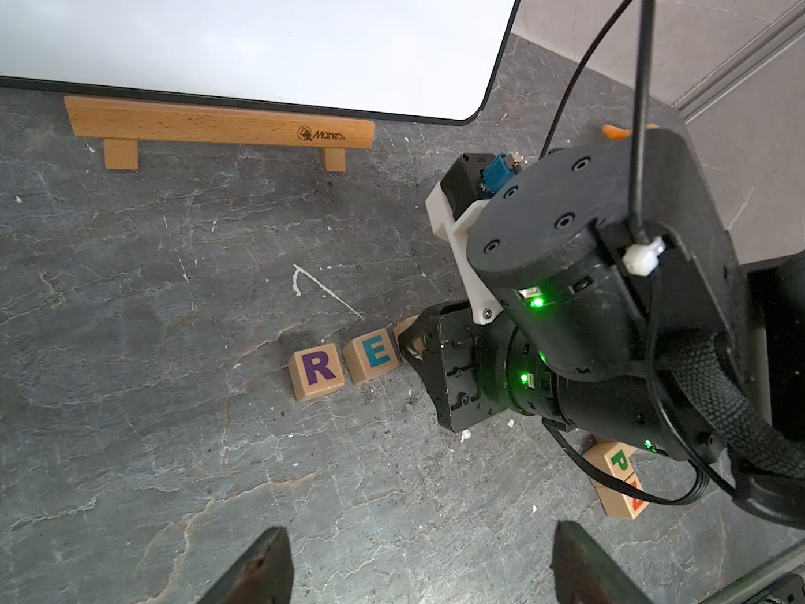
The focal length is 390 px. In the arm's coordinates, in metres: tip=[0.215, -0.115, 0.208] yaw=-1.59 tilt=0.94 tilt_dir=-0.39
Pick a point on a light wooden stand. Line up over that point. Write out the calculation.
Light wooden stand: pixel (124, 121)
Spot straight below the gripper: (290, 520)
Offset right in the image ≈ -0.130 m
Offset up in the image ≈ 0.208 m
Image right, in the arm's axes = (cos(yaw), sin(yaw)) = (cos(-1.59), sin(-1.59)) = (-0.019, -1.000)
Image up, in the arm's axes = (-sin(yaw), cos(yaw)) = (1.000, -0.019)
Move = offset right × image right + offset up × image up = -0.130 × (-0.019, -1.000) + 0.208 × (1.000, -0.019) = (0.210, 0.126) m
New position = tip + move = (0.215, -0.115) + (0.210, 0.126) = (0.425, 0.011) m
Length of the move = √(0.210² + 0.126²) = 0.245 m
Lined up before moving (within 0.02 m)? 0.245 ≥ 0.02, so no
